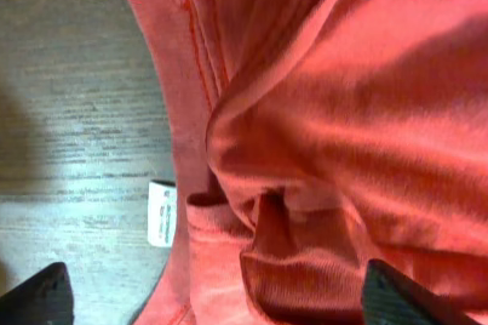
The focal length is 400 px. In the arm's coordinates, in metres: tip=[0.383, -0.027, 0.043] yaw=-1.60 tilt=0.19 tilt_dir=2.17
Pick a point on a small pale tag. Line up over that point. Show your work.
Small pale tag: pixel (161, 210)
Where the gripper would land: (236, 185)
Gap right in the picture ≈ -0.030 m
Gap up in the picture ≈ -0.028 m
Picture right, in the arm's axes = (cos(yaw), sin(yaw)) = (cos(-1.60), sin(-1.60)) = (-0.029, -1.000)
Picture up, in the arm's axes = (-sin(yaw), cos(yaw)) = (1.000, -0.029)
Move = gap right × picture right + gap up × picture up = -0.030 × (-0.029, -1.000) + (-0.028) × (1.000, -0.029) = (-0.027, 0.031) m
Target = tip + move = (0.383, -0.027) + (-0.027, 0.031) = (0.356, 0.004) m
Distance to move = √((-0.027)² + 0.031²) = 0.041 m
Lined up already (within 0.02 m)? 0.041 ≥ 0.02, so no
